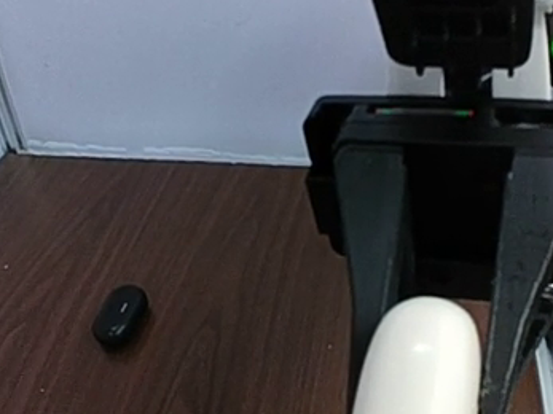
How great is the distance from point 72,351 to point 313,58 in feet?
1.378

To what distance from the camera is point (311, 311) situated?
18.38 inches

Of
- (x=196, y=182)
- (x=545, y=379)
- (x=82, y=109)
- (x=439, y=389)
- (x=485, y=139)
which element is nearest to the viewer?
(x=439, y=389)

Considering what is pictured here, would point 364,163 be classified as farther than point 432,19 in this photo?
Yes

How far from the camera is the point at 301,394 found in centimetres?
40.0

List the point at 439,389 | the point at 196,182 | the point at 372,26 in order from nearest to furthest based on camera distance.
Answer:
the point at 439,389, the point at 372,26, the point at 196,182

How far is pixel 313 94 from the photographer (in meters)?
0.657

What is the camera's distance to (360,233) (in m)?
0.132

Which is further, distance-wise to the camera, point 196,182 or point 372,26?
point 196,182

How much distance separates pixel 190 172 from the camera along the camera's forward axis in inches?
26.02

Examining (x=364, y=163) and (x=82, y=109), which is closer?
(x=364, y=163)

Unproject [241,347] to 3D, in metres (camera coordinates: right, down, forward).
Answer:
(-0.031, 0.118, 0.442)

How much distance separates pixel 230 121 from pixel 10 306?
1.195ft

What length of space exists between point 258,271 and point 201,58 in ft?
0.983

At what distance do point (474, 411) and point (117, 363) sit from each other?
1.311 feet

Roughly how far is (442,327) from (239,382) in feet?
1.129

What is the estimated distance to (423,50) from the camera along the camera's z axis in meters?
0.114

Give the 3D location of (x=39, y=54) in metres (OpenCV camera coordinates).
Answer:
(-0.351, -0.215, 0.712)

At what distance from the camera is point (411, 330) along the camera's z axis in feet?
0.318

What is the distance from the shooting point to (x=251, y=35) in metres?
0.626

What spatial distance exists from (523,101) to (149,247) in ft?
1.531

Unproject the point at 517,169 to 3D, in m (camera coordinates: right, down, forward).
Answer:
(0.060, -0.009, 0.125)

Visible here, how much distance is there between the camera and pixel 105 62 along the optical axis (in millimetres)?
695
